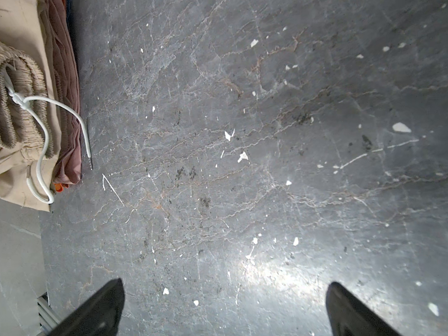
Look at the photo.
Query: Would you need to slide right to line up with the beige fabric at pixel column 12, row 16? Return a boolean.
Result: False
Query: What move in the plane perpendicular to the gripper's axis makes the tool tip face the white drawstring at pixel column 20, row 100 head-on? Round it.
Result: Left by 29 cm / up by 4 cm.
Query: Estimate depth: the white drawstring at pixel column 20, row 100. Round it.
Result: 30 cm.
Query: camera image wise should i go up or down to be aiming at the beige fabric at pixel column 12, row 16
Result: Up.
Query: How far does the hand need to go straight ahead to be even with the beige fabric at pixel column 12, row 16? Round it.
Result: 30 cm.
